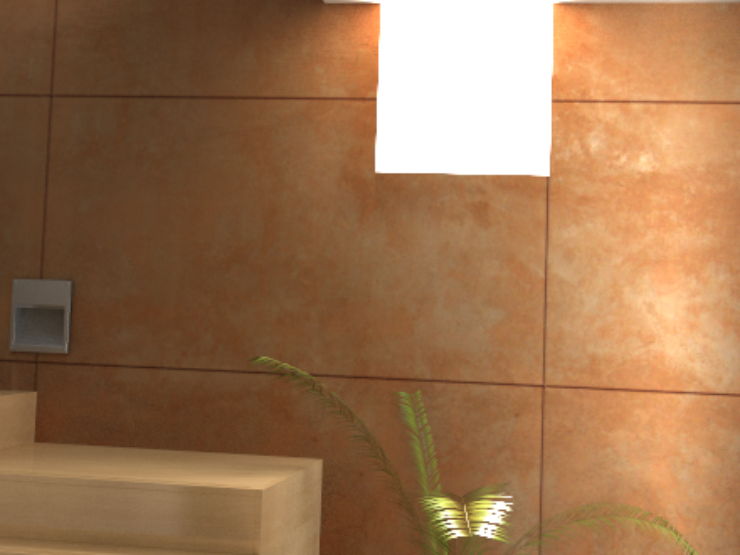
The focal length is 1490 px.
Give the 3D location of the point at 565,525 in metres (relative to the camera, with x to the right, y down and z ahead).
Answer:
(0.65, 0.82, 5.09)

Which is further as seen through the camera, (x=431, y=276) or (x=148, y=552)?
(x=431, y=276)

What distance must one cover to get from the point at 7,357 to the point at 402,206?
5.04 ft

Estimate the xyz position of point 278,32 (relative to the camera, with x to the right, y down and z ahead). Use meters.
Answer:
(-0.33, -0.87, 5.28)

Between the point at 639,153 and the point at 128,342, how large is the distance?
190 cm

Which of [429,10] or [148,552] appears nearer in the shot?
[148,552]

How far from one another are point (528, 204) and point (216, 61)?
1.23 m

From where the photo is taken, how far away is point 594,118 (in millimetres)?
5118

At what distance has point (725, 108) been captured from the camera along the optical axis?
5.06 meters

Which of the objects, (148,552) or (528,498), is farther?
(528,498)

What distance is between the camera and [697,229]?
5.06 meters

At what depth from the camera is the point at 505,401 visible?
513 cm

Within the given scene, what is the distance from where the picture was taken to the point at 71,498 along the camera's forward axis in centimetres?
429

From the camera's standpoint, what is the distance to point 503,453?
5123 mm

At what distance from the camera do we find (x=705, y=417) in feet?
16.5

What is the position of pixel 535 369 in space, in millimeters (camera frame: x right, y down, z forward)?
(557, 306, 5117)

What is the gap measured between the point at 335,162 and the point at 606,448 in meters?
1.34

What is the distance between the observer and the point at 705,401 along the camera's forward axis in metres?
5.04

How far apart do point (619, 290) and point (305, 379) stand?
1.12 m

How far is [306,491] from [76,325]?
3.55ft

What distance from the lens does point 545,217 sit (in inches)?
202
